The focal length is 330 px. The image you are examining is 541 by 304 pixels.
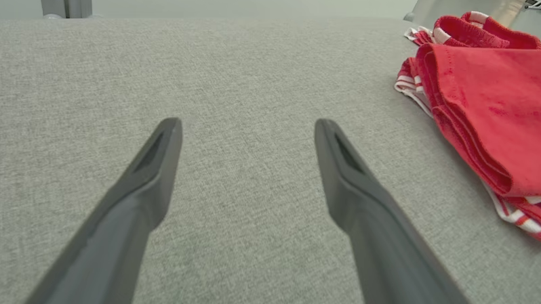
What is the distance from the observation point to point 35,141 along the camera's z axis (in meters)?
0.156

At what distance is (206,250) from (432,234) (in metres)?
0.124

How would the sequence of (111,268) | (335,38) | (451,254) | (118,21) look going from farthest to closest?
(335,38) → (118,21) → (451,254) → (111,268)

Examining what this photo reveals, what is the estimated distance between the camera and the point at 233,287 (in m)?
0.138

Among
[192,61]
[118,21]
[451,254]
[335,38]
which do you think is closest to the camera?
[451,254]

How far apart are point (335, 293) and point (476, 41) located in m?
0.376

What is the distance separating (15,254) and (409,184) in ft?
0.672

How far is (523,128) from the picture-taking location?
25.0 cm

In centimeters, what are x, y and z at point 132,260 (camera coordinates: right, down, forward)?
(-2.9, 2.3, 7.0)

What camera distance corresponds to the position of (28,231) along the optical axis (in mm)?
126

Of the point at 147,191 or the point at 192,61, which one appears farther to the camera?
the point at 192,61

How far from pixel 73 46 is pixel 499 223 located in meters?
0.312

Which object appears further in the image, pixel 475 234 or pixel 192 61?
pixel 192 61

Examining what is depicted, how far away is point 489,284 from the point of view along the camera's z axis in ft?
0.597

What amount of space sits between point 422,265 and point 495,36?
418 millimetres

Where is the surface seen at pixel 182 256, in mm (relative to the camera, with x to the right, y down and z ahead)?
(-37, 43, 140)

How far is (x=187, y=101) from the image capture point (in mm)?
208

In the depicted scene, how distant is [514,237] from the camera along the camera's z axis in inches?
8.34

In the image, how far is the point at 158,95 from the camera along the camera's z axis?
0.206 m

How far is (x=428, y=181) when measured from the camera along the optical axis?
221 millimetres

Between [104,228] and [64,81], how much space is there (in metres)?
0.170

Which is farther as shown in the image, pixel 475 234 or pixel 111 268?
pixel 475 234

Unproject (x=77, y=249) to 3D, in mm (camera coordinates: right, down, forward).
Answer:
(-37, 19, 62)
